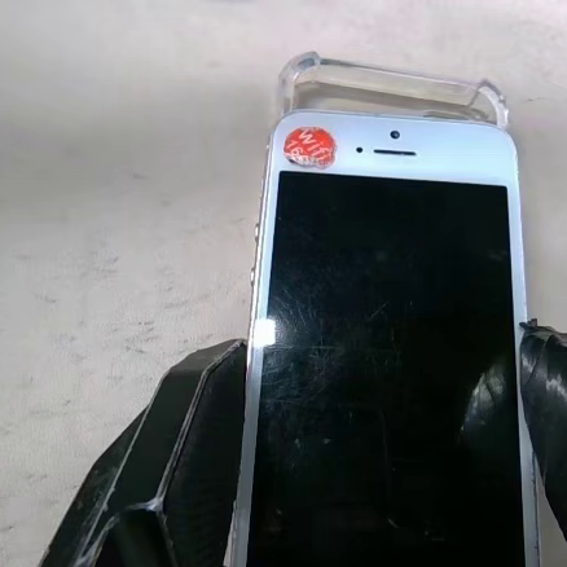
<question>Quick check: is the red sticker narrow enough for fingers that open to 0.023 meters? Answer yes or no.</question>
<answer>yes</answer>
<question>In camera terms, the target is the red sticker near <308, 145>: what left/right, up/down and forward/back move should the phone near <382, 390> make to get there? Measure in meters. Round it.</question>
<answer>0.01 to the left, 0.05 up, 0.01 forward</answer>
